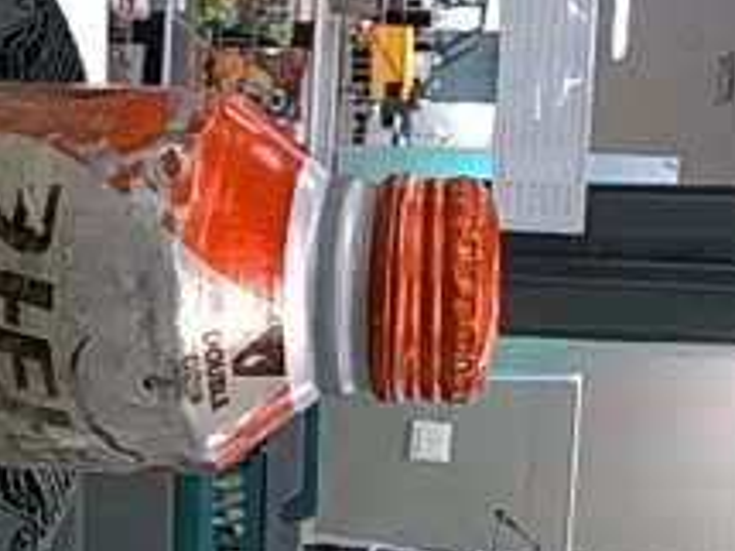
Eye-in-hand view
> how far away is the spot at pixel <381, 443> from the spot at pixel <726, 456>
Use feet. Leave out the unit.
3.5
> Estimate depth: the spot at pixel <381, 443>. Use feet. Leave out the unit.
7.8
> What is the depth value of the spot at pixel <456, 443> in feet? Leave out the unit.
7.7
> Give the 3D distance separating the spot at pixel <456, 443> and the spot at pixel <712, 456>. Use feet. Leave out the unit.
2.6
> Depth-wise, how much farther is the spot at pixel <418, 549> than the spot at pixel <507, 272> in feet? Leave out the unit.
2.8
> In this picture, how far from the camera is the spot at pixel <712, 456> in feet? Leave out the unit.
7.5
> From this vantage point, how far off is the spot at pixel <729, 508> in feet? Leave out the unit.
7.5
